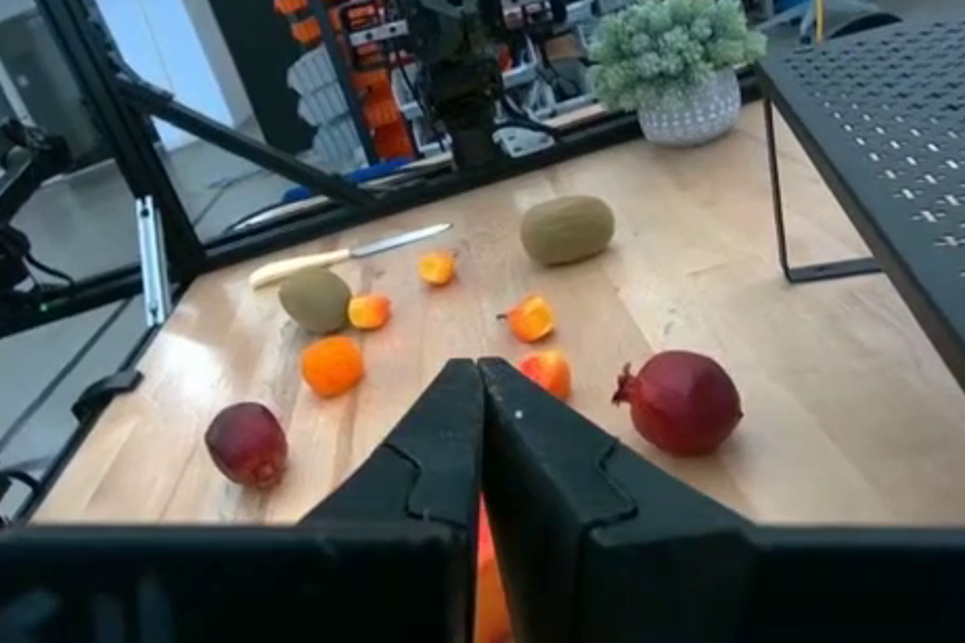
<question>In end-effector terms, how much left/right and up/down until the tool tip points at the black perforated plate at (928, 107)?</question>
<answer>0.177 meters to the right, then 0.025 meters up</answer>
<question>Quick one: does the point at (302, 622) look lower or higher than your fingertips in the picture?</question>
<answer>lower</answer>
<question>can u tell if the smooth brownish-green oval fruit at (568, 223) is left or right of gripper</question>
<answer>right</answer>
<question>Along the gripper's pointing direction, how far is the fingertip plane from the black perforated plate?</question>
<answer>about 0.151 meters</answer>
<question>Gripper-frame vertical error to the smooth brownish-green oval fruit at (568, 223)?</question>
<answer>0.091 meters down</answer>
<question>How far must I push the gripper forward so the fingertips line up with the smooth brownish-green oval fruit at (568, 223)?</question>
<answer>about 0.392 meters</answer>
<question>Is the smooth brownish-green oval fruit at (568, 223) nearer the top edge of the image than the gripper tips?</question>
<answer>yes</answer>
